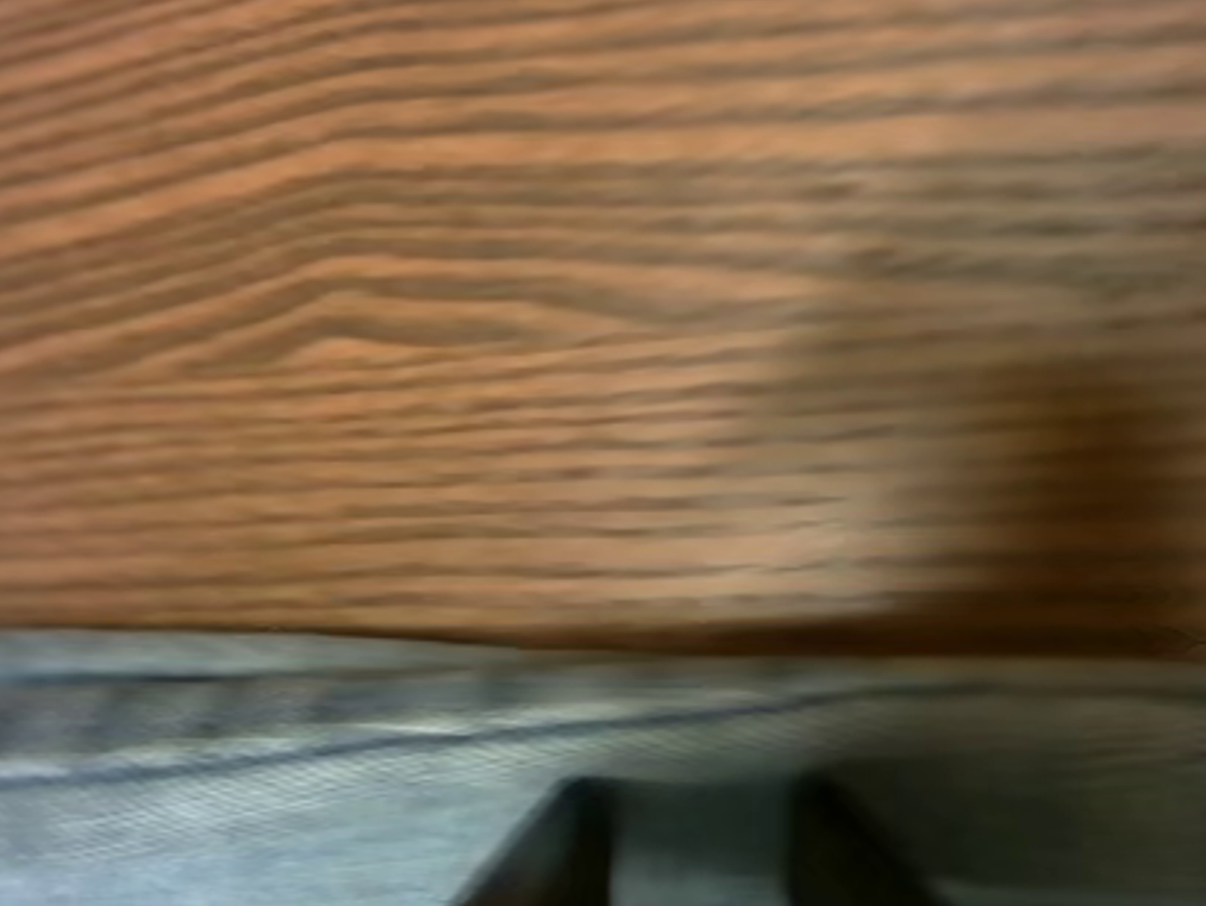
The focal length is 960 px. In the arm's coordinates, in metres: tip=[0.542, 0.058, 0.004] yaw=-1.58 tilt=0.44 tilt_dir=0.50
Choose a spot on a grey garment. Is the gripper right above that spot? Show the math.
Grey garment: at (101, 819)
Where the gripper would land: (708, 806)
Gap right in the picture ≈ -0.079 m
Gap up in the picture ≈ -0.010 m
Picture right, in the arm's axes = (cos(yaw), sin(yaw)) = (cos(-1.58), sin(-1.58)) = (-0.009, -1.000)
Picture up, in the arm's axes = (-sin(yaw), cos(yaw)) = (1.000, -0.009)
Move = gap right × picture right + gap up × picture up = -0.079 × (-0.009, -1.000) + (-0.010) × (1.000, -0.009) = (-0.009, 0.079) m
Target = tip + move = (0.542, 0.058) + (-0.009, 0.079) = (0.533, 0.137) m
Length of the move = √((-0.009)² + 0.079²) = 0.080 m
Lined up (within 0.02 m)? 0.080 ≥ 0.02, so no
